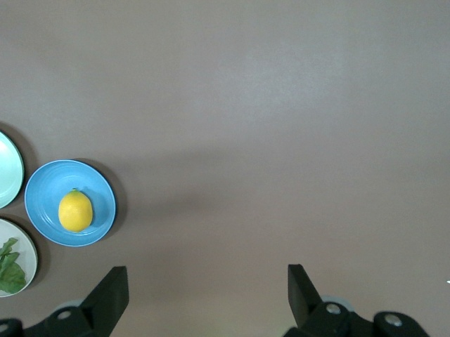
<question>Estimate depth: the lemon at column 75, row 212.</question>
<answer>~22.0 in</answer>
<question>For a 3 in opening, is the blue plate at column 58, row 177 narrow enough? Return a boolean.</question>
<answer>False</answer>
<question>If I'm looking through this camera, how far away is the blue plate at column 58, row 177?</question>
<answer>~23.6 in</answer>
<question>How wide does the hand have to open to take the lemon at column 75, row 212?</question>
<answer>~3.1 in</answer>
